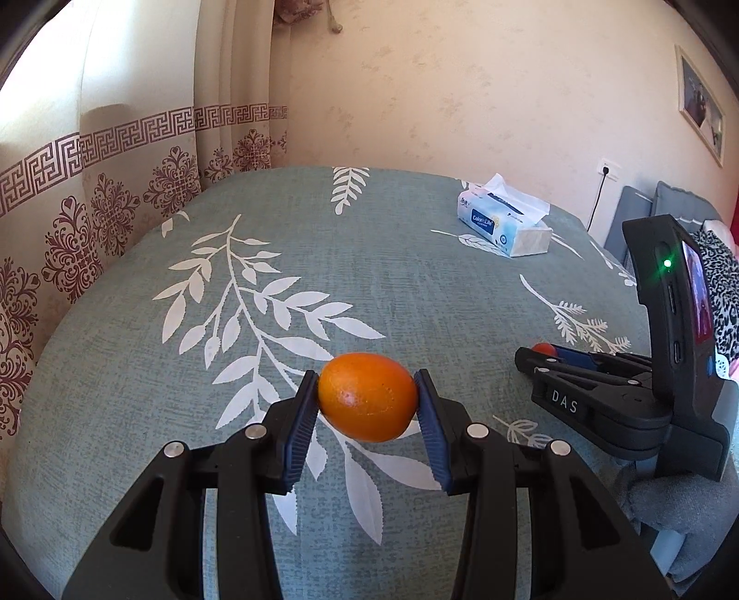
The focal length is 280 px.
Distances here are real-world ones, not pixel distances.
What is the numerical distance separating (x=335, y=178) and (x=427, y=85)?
0.755m

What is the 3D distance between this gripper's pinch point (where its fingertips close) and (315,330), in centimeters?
9.4

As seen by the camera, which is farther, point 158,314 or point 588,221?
point 588,221

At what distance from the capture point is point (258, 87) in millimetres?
526

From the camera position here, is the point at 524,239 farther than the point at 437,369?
Yes

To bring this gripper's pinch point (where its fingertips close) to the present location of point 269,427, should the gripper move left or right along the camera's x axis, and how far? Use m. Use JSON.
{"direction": "left", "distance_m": 0.030}

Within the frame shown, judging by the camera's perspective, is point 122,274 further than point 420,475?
Yes

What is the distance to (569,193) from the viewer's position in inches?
40.86

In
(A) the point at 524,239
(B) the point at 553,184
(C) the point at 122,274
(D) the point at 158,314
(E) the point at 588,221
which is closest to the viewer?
(D) the point at 158,314

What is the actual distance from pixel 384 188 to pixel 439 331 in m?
0.305

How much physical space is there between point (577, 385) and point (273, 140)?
1084 mm

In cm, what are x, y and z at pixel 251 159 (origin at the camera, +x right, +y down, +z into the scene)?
(-30.3, -38.5, 64.1)

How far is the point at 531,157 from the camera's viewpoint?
95.7cm

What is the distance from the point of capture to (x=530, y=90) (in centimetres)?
77.0

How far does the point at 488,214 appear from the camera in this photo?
0.344 metres

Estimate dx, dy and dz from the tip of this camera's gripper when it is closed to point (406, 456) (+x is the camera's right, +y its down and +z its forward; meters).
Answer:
(0.023, 0.052, 0.014)

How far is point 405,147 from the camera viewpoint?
0.970 m

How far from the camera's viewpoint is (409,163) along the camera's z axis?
101.0 cm

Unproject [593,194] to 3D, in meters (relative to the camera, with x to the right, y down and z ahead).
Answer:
(1.161, -0.562, 1.021)

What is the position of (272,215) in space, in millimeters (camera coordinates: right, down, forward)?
(-129, -123, 362)

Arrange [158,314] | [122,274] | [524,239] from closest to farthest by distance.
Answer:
[158,314] → [122,274] → [524,239]

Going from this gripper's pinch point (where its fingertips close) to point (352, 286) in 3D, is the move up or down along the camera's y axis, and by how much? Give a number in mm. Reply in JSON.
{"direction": "up", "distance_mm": 51}

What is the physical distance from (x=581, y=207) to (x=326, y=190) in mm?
1360

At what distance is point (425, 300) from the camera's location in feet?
0.830

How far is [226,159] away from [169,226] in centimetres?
28.3

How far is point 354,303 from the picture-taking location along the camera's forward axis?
0.241 meters

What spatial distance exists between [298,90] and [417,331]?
1.054 metres
